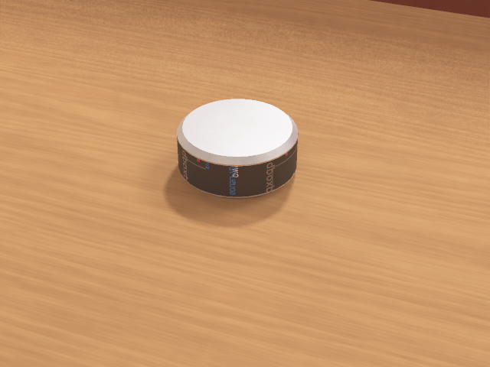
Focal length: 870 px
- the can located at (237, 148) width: 8 cm
